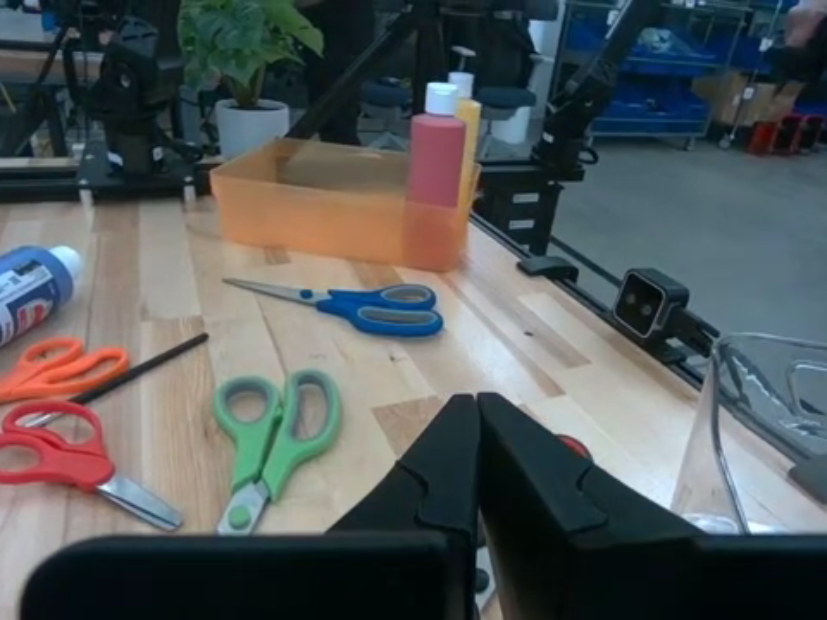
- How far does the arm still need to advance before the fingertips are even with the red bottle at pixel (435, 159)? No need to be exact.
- Something like 41 centimetres.
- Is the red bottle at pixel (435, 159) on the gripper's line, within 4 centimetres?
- yes
